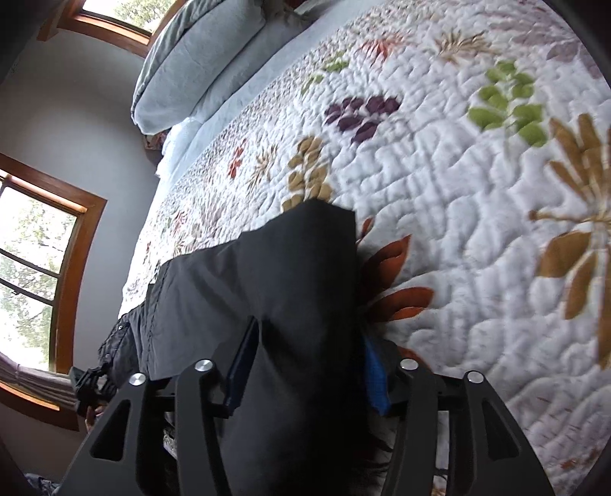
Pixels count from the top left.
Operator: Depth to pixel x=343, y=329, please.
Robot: around 10.4 centimetres
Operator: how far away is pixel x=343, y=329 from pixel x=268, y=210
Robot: around 16.4 centimetres
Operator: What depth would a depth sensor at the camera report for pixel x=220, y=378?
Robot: around 7.3 centimetres
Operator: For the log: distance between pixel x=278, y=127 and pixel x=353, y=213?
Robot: around 24.9 centimetres
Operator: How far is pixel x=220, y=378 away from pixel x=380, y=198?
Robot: around 13.3 centimetres
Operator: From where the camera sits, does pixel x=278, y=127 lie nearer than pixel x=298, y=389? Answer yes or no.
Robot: no
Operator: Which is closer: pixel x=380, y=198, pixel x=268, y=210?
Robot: pixel x=380, y=198
